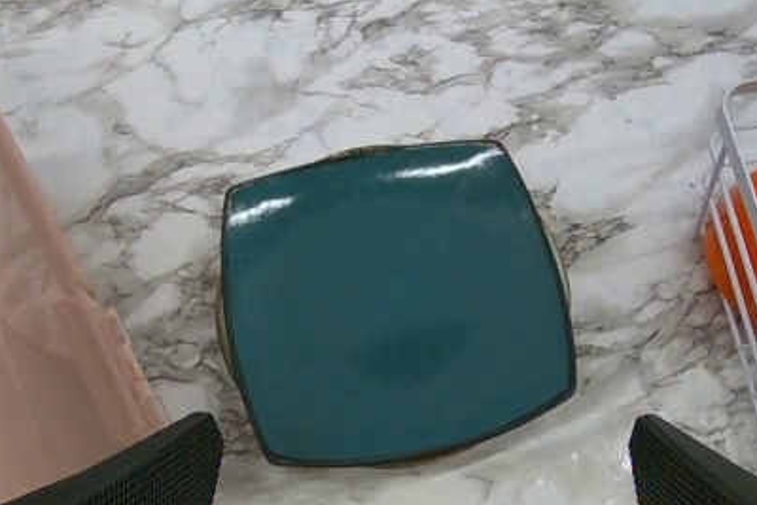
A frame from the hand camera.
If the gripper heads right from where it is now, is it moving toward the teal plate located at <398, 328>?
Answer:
no
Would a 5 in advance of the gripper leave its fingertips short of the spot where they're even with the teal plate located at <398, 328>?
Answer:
yes
